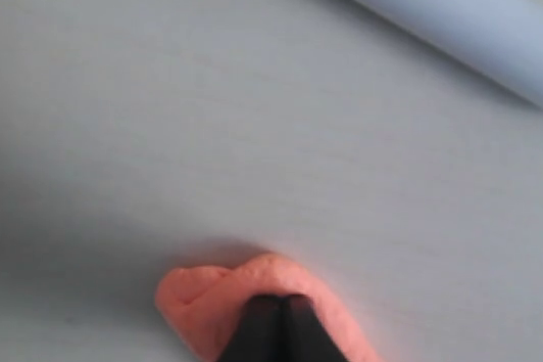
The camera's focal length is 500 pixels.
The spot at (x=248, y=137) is 0.0 cm above the work surface.
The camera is 9.2 cm above the work surface.
